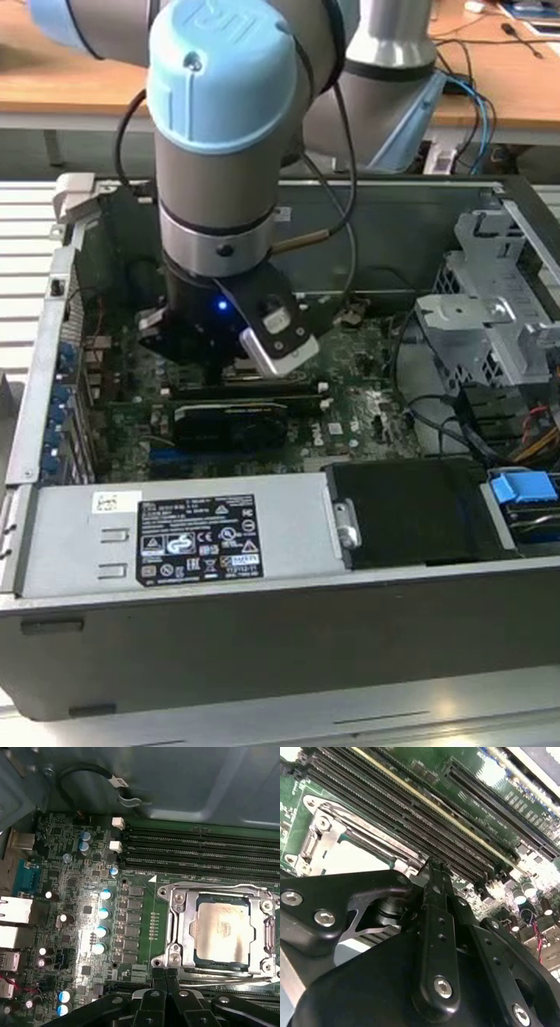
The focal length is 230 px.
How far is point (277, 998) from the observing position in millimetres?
166

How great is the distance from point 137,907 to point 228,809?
0.10 metres

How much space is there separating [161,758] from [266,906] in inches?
5.18

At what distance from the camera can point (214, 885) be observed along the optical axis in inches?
7.22

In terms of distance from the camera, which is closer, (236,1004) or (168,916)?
(236,1004)

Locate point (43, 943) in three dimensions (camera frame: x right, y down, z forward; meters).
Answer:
(-0.075, 0.044, 0.181)

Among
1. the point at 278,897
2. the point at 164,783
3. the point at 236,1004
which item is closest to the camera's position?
the point at 236,1004

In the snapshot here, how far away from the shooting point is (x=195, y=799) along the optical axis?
0.17m

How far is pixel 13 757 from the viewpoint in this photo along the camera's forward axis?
12.4 cm

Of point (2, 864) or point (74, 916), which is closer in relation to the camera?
point (2, 864)

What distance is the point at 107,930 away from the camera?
0.18 meters

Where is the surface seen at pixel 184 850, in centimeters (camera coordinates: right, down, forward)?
(3.7, -3.1, 19.1)

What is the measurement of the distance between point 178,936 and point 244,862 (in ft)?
0.27

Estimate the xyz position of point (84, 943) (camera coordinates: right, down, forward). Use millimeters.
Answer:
(-43, 44, 180)

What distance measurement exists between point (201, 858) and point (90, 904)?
9.8cm

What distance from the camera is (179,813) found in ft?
0.65

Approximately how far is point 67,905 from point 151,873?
7.2 centimetres

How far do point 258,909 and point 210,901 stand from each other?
0.124 ft

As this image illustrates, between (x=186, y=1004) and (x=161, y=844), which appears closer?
(x=186, y=1004)

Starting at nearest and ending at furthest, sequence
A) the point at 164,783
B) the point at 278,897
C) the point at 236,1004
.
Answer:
1. the point at 236,1004
2. the point at 164,783
3. the point at 278,897

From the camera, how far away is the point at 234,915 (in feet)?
0.57

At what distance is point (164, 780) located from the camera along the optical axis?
15.7cm

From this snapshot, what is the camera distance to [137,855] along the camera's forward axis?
19.1 cm
